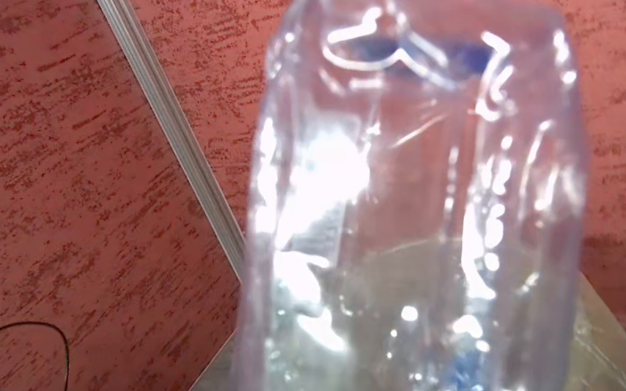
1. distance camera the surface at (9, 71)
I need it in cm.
The depth is 74.5 cm.
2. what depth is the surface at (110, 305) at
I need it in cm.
Close to 84.2 cm.
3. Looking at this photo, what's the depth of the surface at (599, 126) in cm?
55.8 cm or so.
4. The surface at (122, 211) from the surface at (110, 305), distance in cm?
My estimate is 14.6 cm.
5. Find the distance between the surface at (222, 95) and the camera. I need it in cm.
Close to 85.6 cm.
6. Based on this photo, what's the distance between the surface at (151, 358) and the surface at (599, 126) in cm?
~79.1 cm
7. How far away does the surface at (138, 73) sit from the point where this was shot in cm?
About 89.5 cm.
